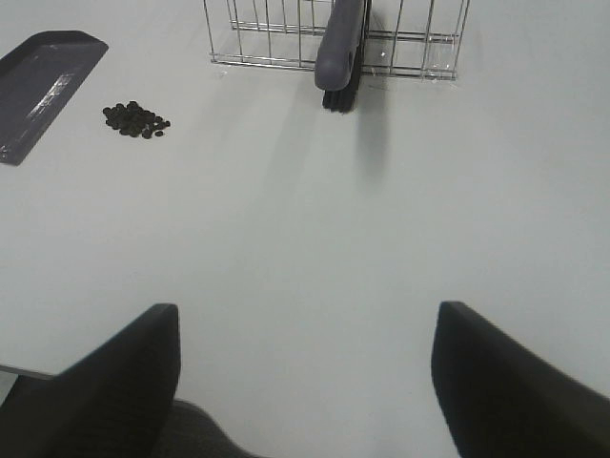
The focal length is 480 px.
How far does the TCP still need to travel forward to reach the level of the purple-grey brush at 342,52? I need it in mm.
278 millimetres
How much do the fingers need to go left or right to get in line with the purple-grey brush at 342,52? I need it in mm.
34 millimetres to the right
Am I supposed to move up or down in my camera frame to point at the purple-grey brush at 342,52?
up
